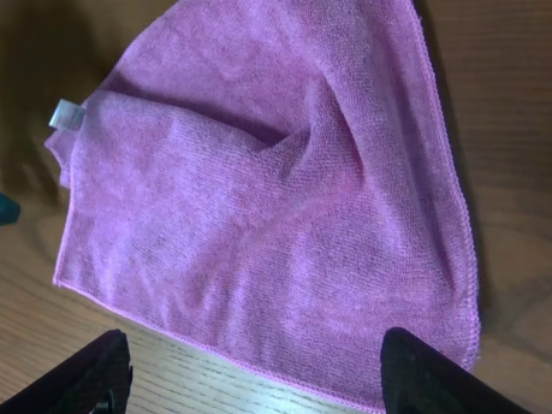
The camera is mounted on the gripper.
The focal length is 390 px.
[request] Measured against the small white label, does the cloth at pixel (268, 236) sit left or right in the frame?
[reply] right
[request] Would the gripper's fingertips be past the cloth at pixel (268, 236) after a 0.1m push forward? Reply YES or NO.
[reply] NO
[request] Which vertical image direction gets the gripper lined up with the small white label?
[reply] up
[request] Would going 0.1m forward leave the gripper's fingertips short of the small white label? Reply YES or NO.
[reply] YES
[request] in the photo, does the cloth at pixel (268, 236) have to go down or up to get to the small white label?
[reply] up
